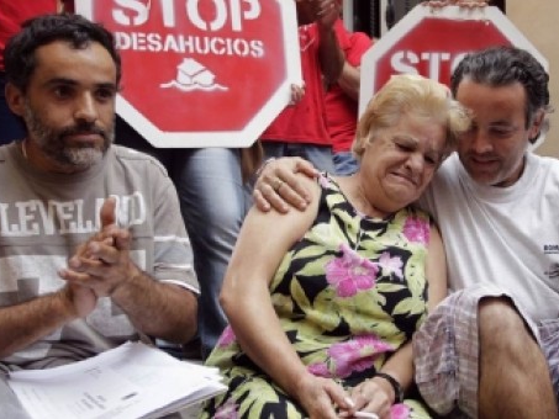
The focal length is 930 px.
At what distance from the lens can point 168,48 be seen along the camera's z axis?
284cm

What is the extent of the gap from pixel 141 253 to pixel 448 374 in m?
0.74

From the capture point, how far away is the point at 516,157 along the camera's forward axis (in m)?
2.33

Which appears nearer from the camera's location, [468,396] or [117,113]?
[468,396]

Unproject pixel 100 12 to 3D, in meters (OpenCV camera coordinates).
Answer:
(-0.52, -0.58, 2.74)

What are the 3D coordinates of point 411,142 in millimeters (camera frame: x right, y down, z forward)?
(320, -163, 2232)

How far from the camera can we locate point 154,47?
2822mm

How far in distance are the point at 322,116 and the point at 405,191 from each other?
1140mm

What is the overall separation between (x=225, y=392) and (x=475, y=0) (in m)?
1.82

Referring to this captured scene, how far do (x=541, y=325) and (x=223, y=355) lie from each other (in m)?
0.78

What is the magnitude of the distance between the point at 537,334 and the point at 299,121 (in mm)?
1461

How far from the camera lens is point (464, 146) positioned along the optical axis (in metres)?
2.34

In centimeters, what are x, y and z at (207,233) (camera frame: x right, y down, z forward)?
(-23, 8, 293)

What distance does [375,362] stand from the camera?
2111 millimetres

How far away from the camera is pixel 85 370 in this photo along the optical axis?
6.46 feet

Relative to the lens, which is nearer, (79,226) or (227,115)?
(79,226)

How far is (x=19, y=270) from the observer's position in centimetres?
201

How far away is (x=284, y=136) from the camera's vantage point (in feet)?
10.5

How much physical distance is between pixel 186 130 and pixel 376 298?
95 cm

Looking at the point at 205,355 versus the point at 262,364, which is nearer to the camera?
the point at 262,364

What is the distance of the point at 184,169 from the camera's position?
9.57 feet
